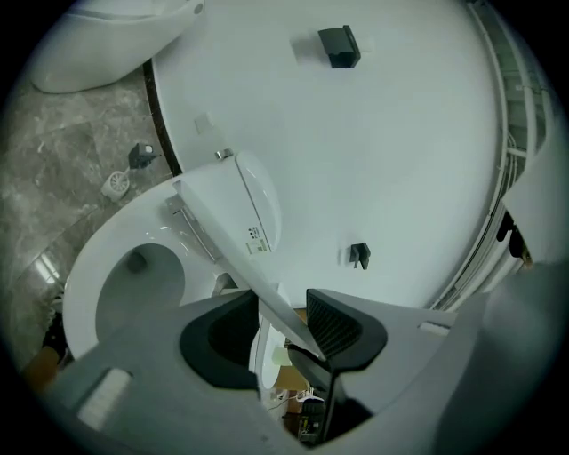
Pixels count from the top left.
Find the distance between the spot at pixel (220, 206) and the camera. Around 0.407 m
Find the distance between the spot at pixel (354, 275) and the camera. Around 1.024 m
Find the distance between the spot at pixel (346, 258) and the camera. Around 0.924 m
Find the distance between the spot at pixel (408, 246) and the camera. Around 0.818 m
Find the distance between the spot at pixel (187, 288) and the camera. Around 0.332 m
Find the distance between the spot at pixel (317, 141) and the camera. Around 0.559 m
